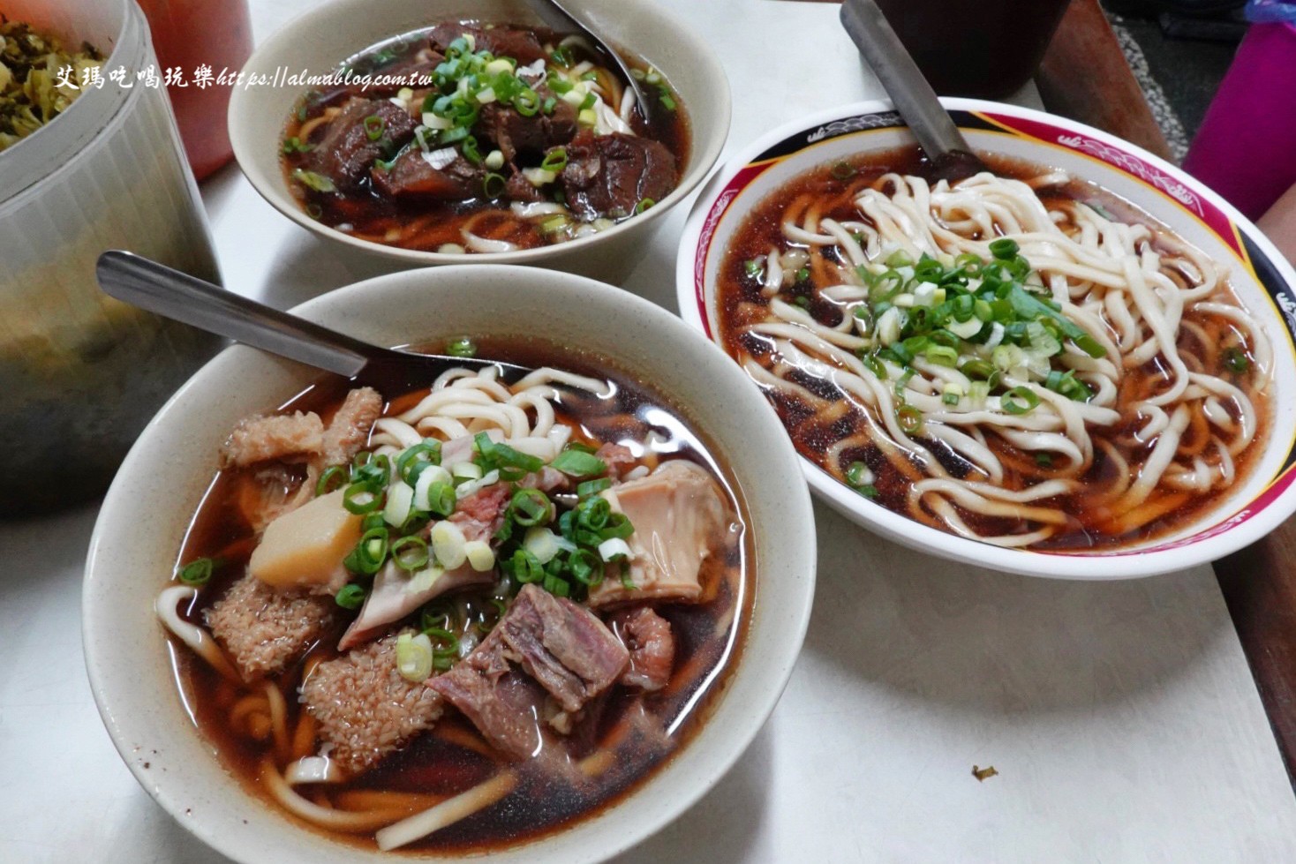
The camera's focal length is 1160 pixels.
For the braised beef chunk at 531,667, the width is 0.03 metres.
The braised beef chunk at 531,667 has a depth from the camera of 0.33 metres.
